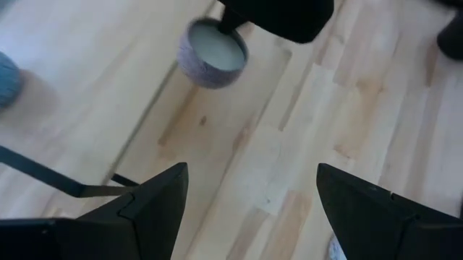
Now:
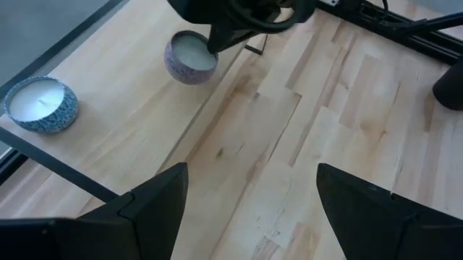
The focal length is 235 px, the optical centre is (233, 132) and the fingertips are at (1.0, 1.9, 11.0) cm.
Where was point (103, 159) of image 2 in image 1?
[56, 139]
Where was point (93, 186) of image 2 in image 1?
[48, 174]
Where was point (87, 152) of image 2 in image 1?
[37, 133]
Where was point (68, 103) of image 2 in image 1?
[3, 73]
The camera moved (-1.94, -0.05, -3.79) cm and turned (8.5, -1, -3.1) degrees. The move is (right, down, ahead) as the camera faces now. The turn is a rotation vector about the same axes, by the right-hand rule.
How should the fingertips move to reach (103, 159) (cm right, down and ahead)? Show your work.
Match in image 1: (56, 139)
Lens distortion: small
Without the rotation = (56, 139) rotated by (-8.5, 1, 3.1) degrees = (59, 164)
Shift in x = 59 - 103 = -44 px
Pixels from centre = 59 - 233 = -174 px
Depth = (focal length * move right - pixels from centre * move ahead) / shift = (235 * (-1.94) - (-174) * (-3.79)) / (-44) = (-455.9 - 659.46) / (-44) = -1115.36 / (-44) = 25.3 cm
Right of the camera ~ -14.2 cm
Down from the camera ~ 2.9 cm
Offset = (right, down, depth) - fingertips = (-14.2, 2.9, 25.3) - (1.0, 1.9, 11.0) = (-15.2, 1.0, 14.3) cm
Between the fingers? no
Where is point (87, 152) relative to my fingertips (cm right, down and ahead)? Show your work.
Match in image 1: (37, 133)
Lens distortion: small
Without the rotation = (37, 133) rotated by (-8.5, 1, 3.1) degrees = (42, 157)
Shift in x = 42 - 87 = -45 px
Pixels from centre = 42 - 233 = -191 px
Depth = (focal length * move right - pixels from centre * move ahead) / shift = (235 * (-1.94) - (-191) * (-3.79)) / (-45) = (-455.9 - 723.89) / (-45) = -1179.79 / (-45) = 26.2 cm
Right of the camera = (x - centre x) * depth / focal length = (87 - 233) * 26.2 / 235 = -16.3 cm
Down from the camera = (y - centre y) * depth / focal length = (152 - 132) * 26.2 / 235 = 2.2 cm
Offset = (right, down, depth) - fingertips = (-16.3, 2.2, 26.2) - (1.0, 1.9, 11.0) = (-17.3, 0.3, 15.2) cm
Between the fingers? no
